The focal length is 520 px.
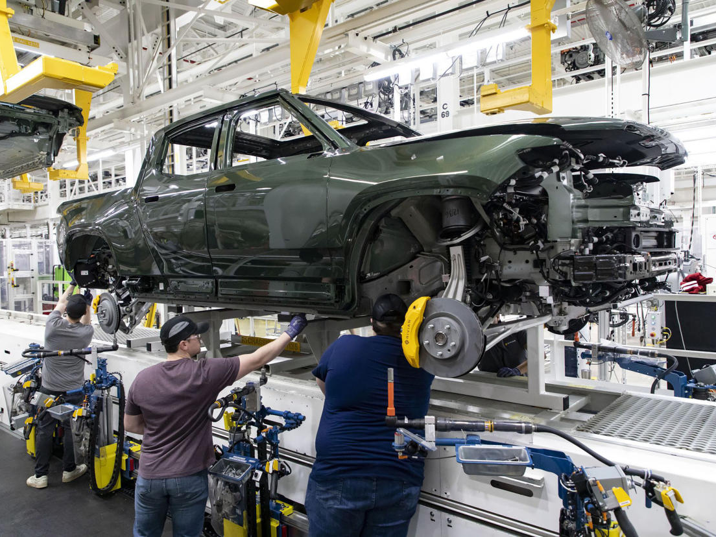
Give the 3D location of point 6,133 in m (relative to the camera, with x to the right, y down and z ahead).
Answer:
(-3.90, -1.50, 5.66)

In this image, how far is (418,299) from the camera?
218 centimetres

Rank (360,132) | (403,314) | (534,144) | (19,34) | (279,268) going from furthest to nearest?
(19,34)
(360,132)
(279,268)
(403,314)
(534,144)

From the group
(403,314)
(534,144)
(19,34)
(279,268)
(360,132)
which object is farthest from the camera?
(19,34)

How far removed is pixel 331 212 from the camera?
249 centimetres

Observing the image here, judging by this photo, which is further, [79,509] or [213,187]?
[79,509]

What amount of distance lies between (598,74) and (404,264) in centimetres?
905

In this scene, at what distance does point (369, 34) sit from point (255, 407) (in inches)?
155

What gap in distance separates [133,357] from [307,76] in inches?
106

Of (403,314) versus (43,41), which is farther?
(43,41)

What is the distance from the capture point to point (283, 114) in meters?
7.14

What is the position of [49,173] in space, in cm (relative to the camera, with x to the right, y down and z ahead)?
(-461, -142, 762)

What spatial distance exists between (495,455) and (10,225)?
69.6 feet

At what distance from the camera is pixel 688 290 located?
5750 mm

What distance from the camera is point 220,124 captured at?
3214mm

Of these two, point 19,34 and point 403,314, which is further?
point 19,34

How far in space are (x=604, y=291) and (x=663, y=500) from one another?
4.03ft

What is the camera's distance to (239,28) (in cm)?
945

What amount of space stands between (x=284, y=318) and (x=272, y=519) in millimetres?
1233

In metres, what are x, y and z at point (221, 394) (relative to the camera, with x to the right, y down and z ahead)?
(-0.93, 0.86, 3.51)

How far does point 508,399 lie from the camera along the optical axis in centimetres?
283

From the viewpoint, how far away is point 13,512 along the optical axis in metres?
3.97

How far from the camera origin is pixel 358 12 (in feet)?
30.1
